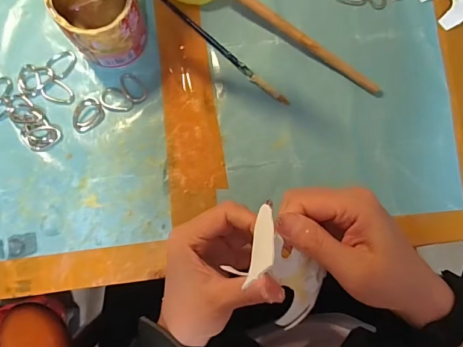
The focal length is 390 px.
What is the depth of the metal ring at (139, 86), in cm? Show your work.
Opposite edges: (122, 74), (142, 101)
Real size ≈ 3.1 cm
Size in pixels = √((142 - 122)² + (101 - 74)²) = 34 px
Depth = focal length × real size / size in pixels = 390 × 3.1 / 34 = 35.6 cm
